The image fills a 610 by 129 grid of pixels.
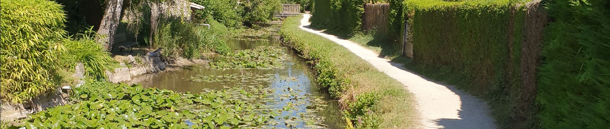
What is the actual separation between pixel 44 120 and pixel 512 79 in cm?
673

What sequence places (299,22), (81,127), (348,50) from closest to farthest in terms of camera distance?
1. (81,127)
2. (348,50)
3. (299,22)

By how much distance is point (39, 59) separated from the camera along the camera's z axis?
8.10 meters

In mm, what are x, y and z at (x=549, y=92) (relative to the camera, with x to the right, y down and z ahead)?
(2677, 304, 6238)

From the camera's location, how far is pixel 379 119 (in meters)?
8.00

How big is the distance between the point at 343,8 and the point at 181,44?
11750 millimetres

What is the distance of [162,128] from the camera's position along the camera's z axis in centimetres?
802

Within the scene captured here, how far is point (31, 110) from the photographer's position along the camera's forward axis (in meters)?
8.38

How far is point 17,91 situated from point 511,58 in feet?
23.7

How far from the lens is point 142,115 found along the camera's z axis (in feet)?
28.7

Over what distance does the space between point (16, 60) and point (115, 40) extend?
1035 cm

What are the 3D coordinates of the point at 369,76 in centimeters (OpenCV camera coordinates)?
(134, 25, 1198)

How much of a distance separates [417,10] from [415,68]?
178cm

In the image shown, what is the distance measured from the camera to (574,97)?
5.35m

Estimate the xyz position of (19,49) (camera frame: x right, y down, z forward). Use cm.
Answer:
(-375, -20, 749)

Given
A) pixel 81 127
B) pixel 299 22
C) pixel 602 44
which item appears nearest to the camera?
pixel 602 44

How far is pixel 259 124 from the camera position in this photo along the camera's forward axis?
359 inches

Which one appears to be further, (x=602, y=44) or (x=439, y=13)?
(x=439, y=13)

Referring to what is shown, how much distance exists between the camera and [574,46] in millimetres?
5512

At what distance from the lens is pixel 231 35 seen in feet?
98.6

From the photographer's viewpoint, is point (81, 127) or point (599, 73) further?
point (81, 127)

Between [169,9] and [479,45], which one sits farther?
[169,9]

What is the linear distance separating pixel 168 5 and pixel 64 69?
8486 mm
